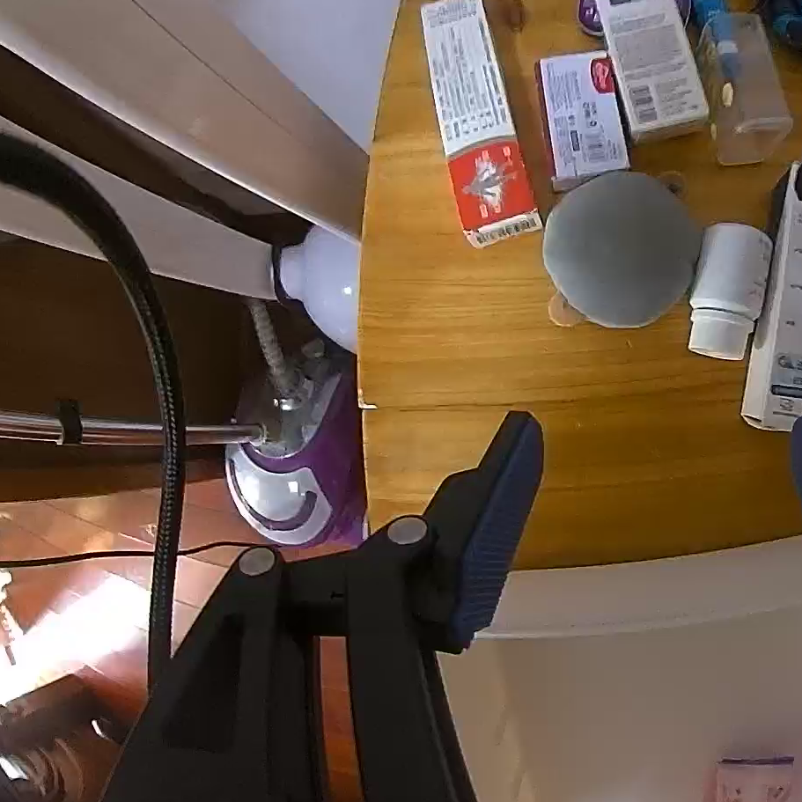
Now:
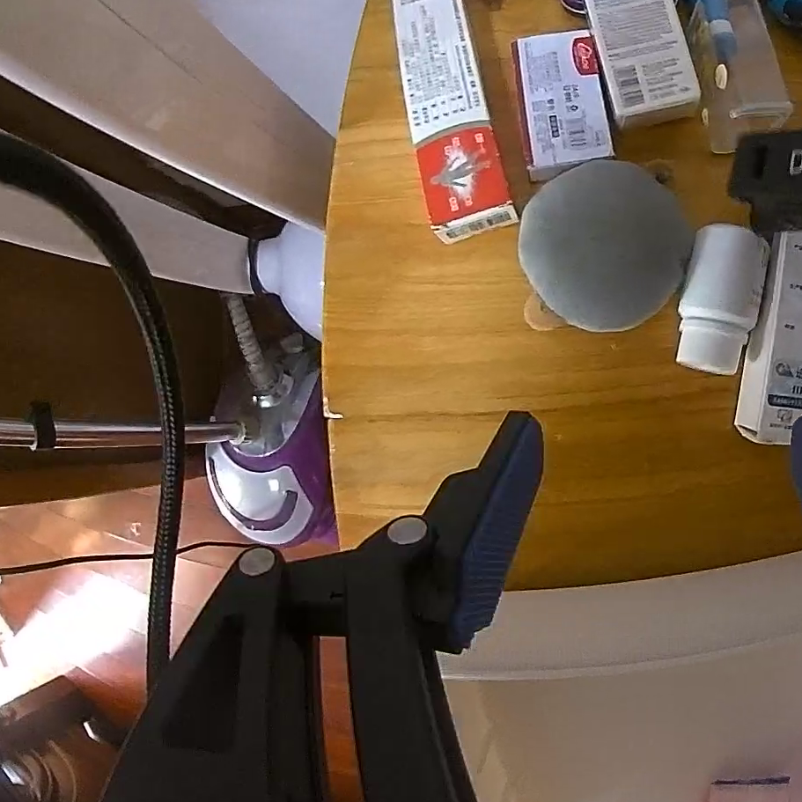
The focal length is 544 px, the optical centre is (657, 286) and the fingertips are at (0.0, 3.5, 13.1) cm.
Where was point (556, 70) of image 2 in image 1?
[576, 89]
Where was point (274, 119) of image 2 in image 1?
[308, 131]
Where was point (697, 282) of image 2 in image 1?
[707, 277]
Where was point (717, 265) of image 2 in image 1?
[726, 260]
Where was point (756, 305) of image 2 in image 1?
[760, 302]
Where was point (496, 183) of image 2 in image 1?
[523, 193]
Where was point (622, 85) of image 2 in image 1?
[637, 103]
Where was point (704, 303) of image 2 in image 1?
[715, 294]
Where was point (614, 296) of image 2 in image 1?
[630, 295]
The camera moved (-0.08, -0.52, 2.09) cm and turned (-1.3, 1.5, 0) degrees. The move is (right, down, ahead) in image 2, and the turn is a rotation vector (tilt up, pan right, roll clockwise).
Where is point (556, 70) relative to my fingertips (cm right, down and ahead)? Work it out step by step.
Match in image 1: (576, 89)
Lens distortion: too large to triangulate
Depth ≈ 23.3 cm
Right of the camera ≈ -4.6 cm
Down from the camera ≈ -9.9 cm
Offset = (right, down, depth) - fingertips = (-4.6, -9.9, 23.3) - (0.0, 3.5, 13.1) = (-4.6, -13.4, 10.2) cm
Would closing now pinch that exact spot? no
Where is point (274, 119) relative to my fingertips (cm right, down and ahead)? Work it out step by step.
Match in image 1: (308, 131)
Lens distortion: too large to triangulate
Depth ≈ 20.6 cm
Right of the camera ≈ -18.6 cm
Down from the camera ≈ -8.1 cm
Offset = (right, down, depth) - fingertips = (-18.6, -8.1, 20.6) - (0.0, 3.5, 13.1) = (-18.6, -11.6, 7.5) cm
Would closing now pinch that exact spot? no
